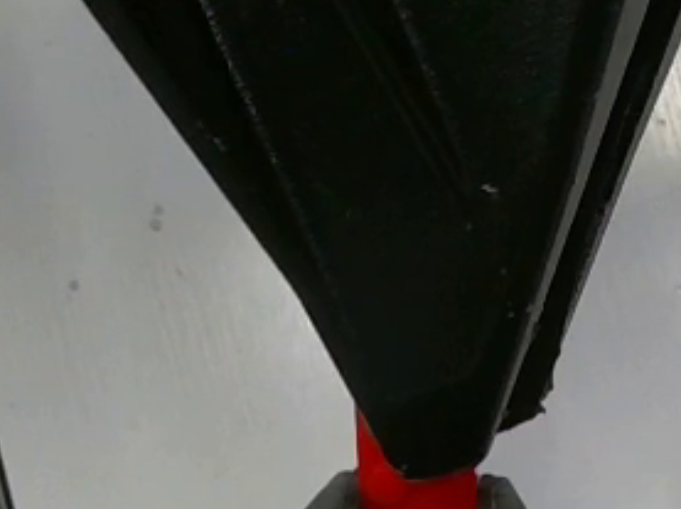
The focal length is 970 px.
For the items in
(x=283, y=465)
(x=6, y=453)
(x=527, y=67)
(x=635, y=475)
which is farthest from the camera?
(x=6, y=453)

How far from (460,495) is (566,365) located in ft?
0.644

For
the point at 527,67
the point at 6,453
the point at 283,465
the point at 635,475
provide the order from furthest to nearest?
the point at 6,453, the point at 283,465, the point at 635,475, the point at 527,67

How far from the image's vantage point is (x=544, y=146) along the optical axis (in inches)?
3.88

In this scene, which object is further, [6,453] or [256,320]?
[6,453]

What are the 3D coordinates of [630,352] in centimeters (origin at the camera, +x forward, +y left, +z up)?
(30.9, -9.5, -3.2)

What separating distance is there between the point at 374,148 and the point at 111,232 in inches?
10.78

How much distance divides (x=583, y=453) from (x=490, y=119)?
0.234m

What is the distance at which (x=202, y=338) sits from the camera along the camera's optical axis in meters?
0.352

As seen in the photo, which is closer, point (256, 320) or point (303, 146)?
point (303, 146)

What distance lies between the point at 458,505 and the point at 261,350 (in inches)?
8.80

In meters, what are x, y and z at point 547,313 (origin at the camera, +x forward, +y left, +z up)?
(0.125, -0.027, -0.008)

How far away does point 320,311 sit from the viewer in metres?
0.116

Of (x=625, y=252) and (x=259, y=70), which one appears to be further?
(x=625, y=252)

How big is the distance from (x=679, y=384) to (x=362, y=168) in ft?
0.753

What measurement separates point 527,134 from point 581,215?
25 millimetres

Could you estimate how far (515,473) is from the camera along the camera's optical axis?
314mm

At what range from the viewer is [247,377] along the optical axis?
13.62 inches

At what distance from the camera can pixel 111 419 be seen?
1.177 ft

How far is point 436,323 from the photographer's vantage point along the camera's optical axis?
109mm

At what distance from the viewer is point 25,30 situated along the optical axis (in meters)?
0.384

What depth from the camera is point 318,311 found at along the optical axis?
0.116 m

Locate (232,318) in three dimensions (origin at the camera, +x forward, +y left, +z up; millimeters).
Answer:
(350, 38, -23)
